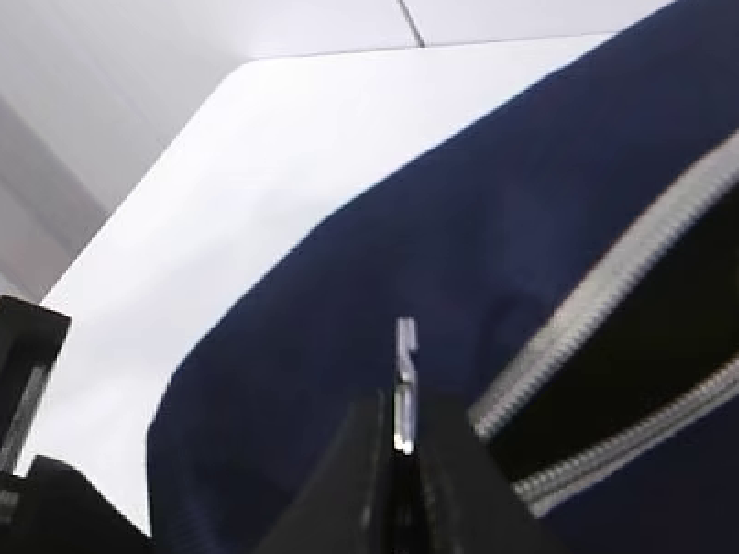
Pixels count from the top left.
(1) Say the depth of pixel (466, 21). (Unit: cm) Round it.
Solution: ~68 centimetres
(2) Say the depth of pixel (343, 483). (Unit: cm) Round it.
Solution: ~9 centimetres
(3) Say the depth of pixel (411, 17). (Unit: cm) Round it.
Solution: ~71 centimetres
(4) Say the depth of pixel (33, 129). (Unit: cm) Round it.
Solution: ~121 centimetres
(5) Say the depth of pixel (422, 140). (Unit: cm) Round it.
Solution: ~64 centimetres
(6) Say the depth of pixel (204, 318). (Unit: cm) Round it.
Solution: ~62 centimetres
